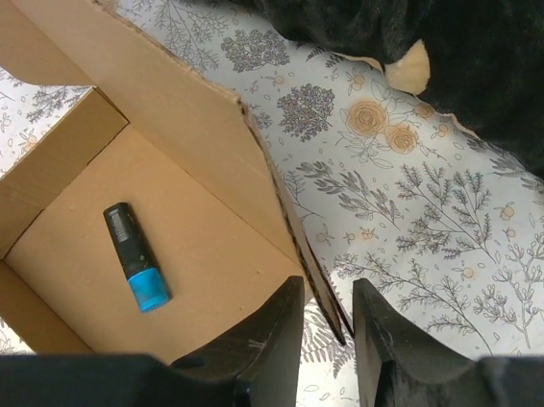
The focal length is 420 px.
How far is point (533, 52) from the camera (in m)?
0.243
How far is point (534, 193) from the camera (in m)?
0.383
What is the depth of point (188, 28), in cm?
44.2
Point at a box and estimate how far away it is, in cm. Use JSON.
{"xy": [69, 304], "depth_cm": 37.7}
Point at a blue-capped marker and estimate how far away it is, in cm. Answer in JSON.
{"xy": [140, 269], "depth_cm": 36.4}
